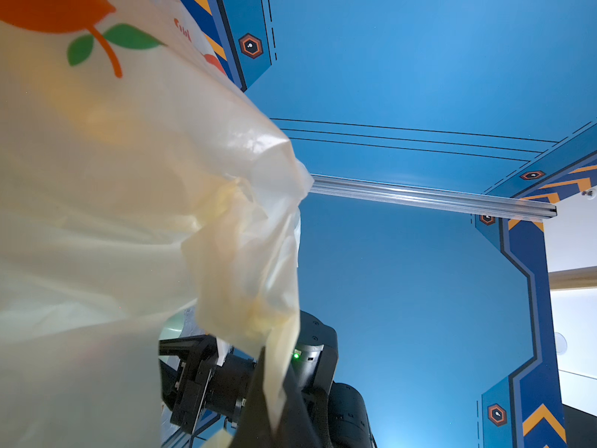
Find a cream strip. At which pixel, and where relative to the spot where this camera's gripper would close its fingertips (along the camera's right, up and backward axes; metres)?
(283, 372), offset (0.005, 0.006, 0.016)

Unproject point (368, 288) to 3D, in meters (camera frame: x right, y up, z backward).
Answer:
(0.205, -0.183, -0.791)

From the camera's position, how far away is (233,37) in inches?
17.17

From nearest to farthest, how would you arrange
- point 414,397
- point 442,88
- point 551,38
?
point 551,38 < point 442,88 < point 414,397

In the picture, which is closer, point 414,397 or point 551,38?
point 551,38

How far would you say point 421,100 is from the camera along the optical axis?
0.522m

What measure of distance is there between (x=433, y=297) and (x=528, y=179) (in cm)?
37.5

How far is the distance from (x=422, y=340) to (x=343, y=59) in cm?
70.3

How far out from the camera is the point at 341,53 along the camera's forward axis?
0.446 meters

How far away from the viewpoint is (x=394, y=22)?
389mm

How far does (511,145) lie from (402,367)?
22.81 inches

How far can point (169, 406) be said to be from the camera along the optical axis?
26.3cm

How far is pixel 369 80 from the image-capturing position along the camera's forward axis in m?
0.491

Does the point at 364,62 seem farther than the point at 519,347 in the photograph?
No

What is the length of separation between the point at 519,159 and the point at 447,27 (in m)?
0.417

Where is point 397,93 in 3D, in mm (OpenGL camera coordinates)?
(190, 240, -511)

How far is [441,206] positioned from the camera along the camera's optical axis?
33.08 inches

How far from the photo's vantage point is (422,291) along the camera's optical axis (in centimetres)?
78.5
